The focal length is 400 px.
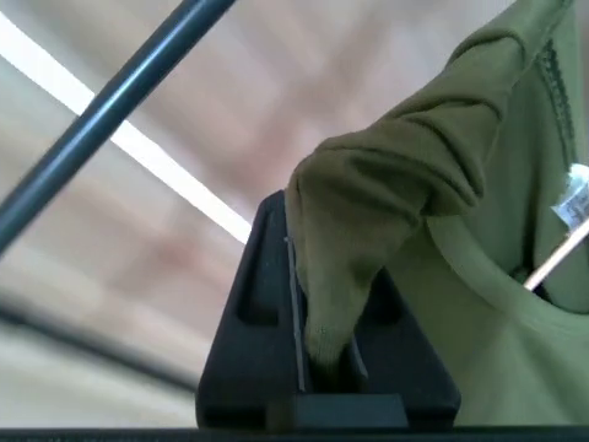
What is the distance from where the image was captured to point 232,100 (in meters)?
0.56

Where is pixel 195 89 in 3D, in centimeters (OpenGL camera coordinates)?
(-13.4, 17.8, -52.8)

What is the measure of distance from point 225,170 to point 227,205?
2.39 inches

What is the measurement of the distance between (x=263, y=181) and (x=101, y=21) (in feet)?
1.03

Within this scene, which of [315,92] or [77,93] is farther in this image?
[315,92]

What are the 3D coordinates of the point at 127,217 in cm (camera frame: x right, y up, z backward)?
(-25.1, 0.5, -57.8)

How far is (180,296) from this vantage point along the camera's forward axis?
0.69m

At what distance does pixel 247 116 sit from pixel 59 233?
315mm

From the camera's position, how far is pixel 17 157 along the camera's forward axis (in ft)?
1.55

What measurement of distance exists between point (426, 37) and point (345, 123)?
0.593 feet

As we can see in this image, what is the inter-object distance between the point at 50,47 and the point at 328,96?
1.239 ft

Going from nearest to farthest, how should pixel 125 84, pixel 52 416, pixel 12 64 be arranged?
pixel 125 84
pixel 12 64
pixel 52 416

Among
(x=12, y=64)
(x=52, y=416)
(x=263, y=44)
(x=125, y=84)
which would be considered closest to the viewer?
(x=125, y=84)

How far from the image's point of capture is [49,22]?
1.362 feet

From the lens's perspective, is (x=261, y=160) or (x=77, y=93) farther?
(x=261, y=160)

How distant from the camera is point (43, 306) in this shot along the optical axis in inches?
22.87

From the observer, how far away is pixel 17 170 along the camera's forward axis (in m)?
0.48

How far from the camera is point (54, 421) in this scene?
729 mm

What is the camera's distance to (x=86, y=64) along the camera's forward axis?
0.45 meters

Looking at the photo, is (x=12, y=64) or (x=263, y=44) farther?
(x=263, y=44)

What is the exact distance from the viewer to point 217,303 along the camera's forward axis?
0.75 metres

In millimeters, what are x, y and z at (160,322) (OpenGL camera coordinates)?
(-242, -181, -696)

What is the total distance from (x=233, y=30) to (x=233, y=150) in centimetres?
16.6
